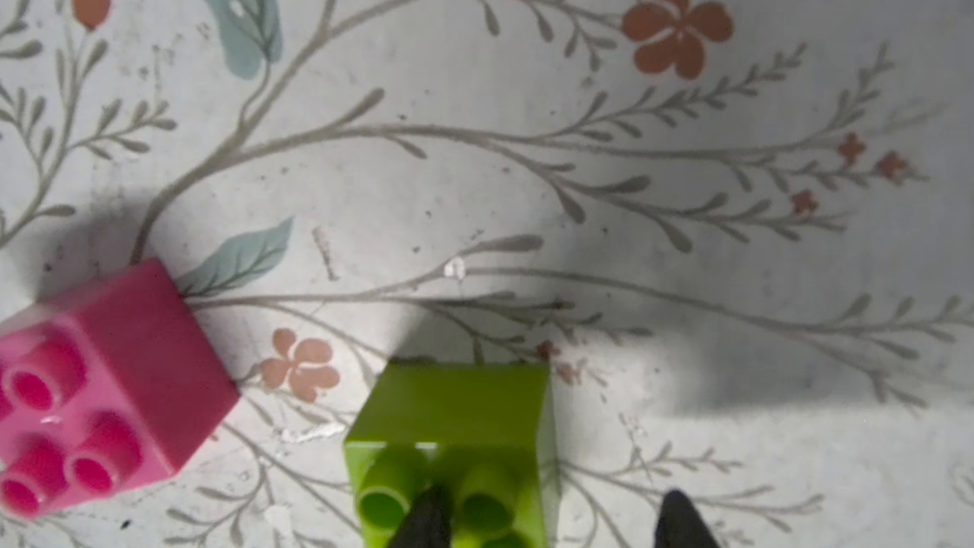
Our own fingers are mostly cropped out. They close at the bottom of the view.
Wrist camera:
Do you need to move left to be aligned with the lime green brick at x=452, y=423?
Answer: yep
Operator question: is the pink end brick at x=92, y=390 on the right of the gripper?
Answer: nope
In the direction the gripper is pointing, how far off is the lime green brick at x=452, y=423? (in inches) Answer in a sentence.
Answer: Measured along the approach axis, the fingertips are short of the lime green brick at x=452, y=423 by 0.3 inches.
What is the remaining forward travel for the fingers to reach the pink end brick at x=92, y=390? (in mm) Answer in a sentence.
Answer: The forward distance from the fingertips along the gripper's pointing direction to the pink end brick at x=92, y=390 is 9 millimetres.
